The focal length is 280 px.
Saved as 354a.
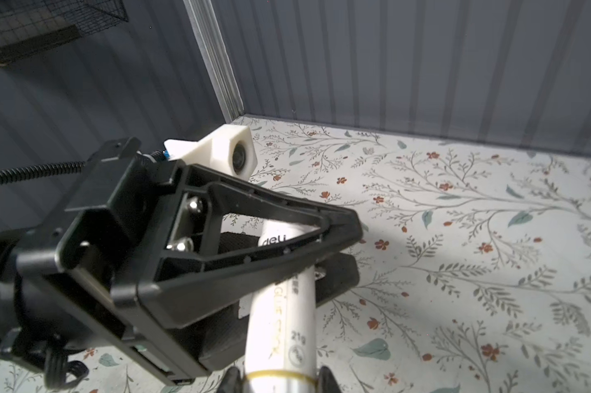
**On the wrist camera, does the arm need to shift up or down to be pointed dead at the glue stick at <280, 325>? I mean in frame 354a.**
Up.

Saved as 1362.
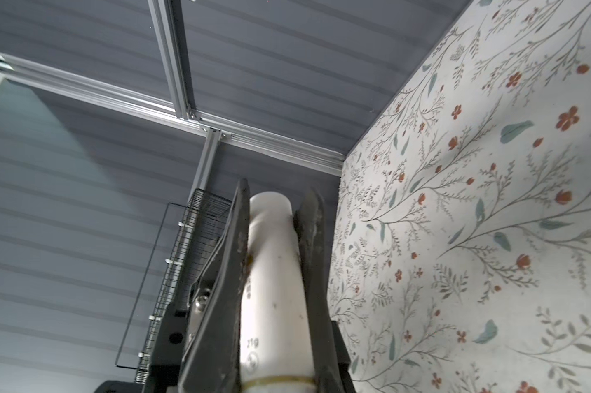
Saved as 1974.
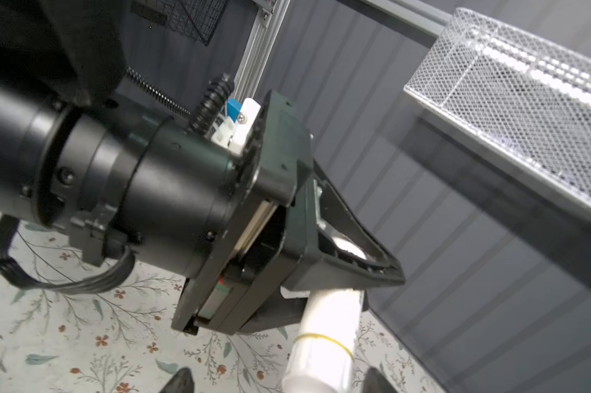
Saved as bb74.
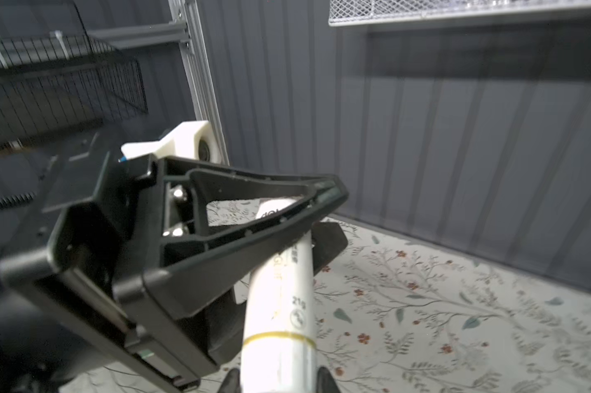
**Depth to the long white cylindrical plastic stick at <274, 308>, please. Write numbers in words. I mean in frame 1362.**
Ninety-one millimetres.

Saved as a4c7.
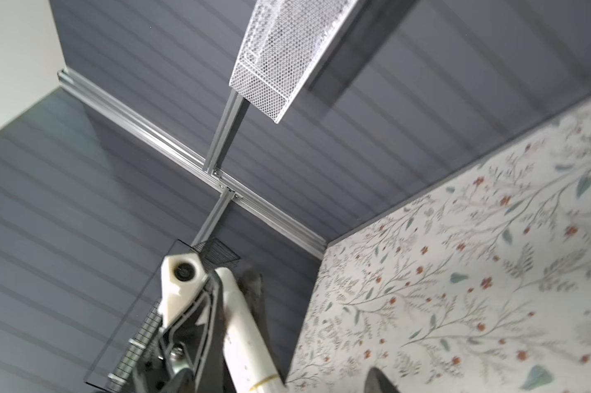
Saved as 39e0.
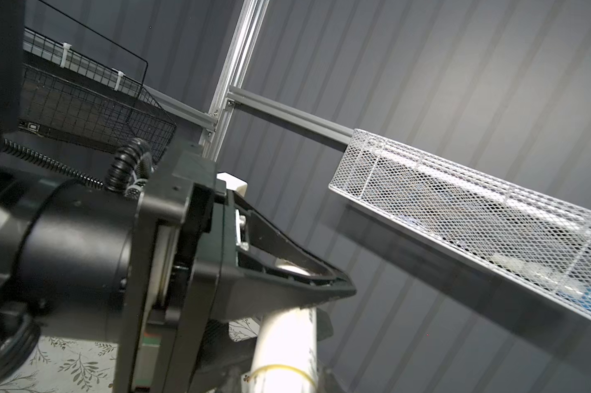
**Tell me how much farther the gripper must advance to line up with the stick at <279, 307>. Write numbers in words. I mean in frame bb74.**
Seven millimetres.

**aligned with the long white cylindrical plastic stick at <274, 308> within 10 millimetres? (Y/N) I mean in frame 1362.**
N.

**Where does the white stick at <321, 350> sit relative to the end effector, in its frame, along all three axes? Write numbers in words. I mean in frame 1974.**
Right: seventeen millimetres, then up: one millimetre, then forward: eleven millimetres.

